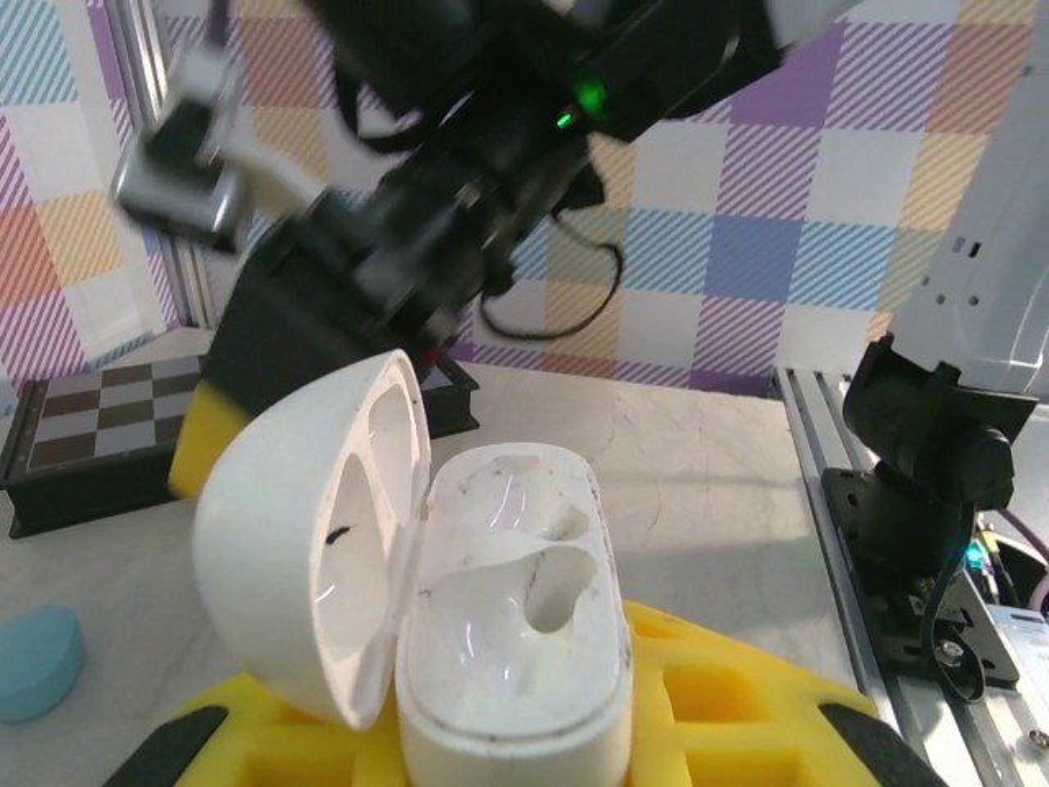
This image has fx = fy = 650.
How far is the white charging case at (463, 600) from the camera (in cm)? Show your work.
True span ≈ 4.1 cm
Edges: (221, 459), (630, 698)
Span in the image = √((630 - 221)² + (698 - 459)²) = 474 px
Depth = focal length × true span / span in the image = 650 × 4.1 / 474 = 5.6 cm
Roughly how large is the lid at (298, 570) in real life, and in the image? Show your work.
True span ≈ 3.2 cm
Edges: (275, 690), (339, 370)
Span in the image = √((339 - 275)² + (690 - 370)²) = 326 px
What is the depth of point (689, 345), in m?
0.733
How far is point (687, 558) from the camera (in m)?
0.437
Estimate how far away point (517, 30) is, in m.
0.232
